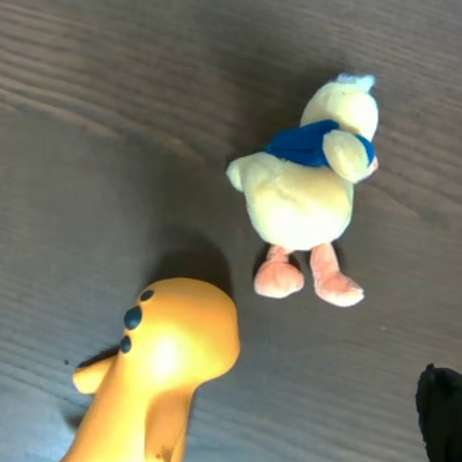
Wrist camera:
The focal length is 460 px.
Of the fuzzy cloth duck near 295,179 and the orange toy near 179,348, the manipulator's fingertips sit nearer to the orange toy.
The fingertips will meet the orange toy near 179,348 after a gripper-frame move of 11 mm left, 91 mm down and 119 mm forward.
